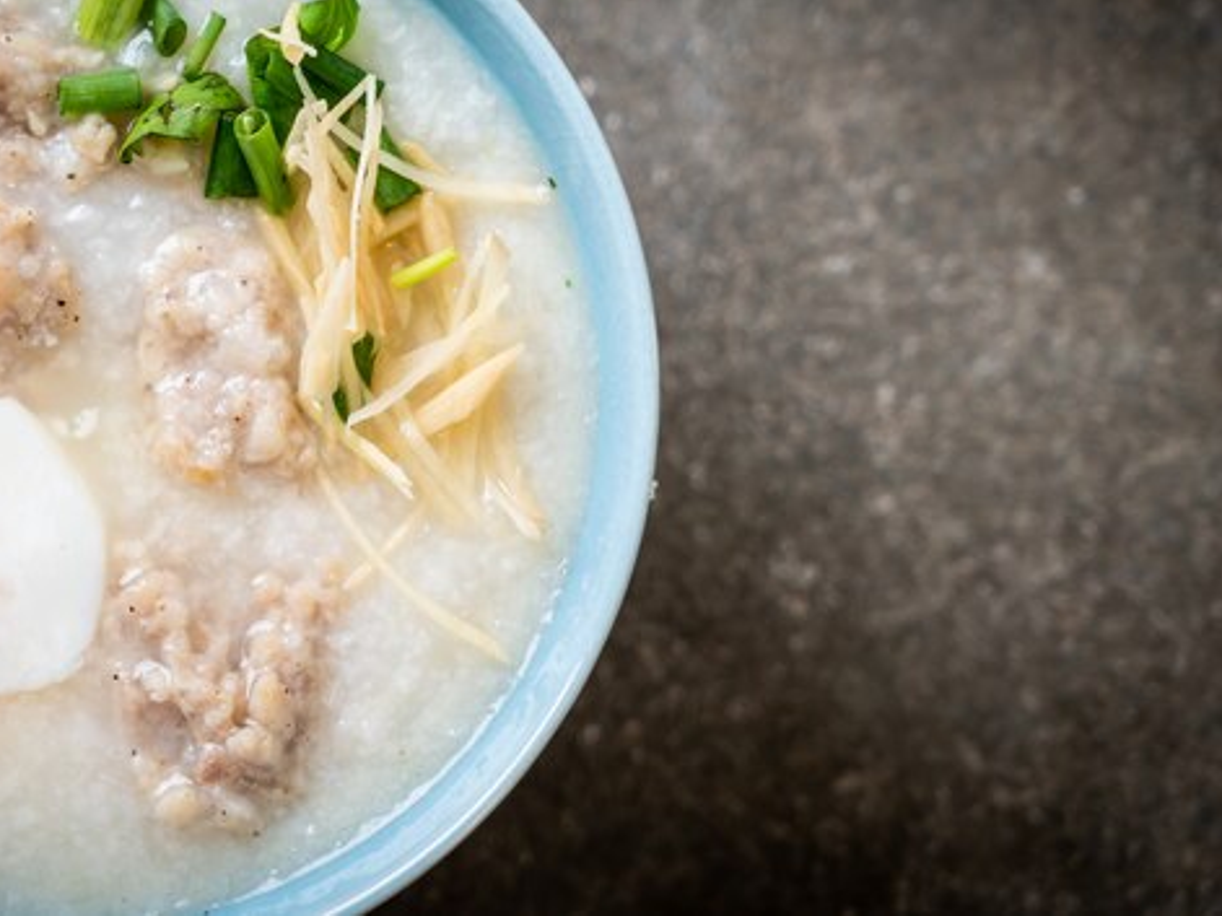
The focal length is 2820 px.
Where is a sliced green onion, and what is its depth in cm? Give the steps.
Position in the image: (182, 112)
Edge pixels: (120, 146), (232, 89)
Span in the image = √((232 - 120)² + (146 - 89)²) = 126 px
Physical span ≈ 1.9 cm
Distance = focal length · physical span / span in the image = 2820 · 1.9 / 126 = 42.5 cm
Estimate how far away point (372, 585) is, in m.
0.436
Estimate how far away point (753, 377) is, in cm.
53.4
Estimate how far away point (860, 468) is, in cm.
53.6
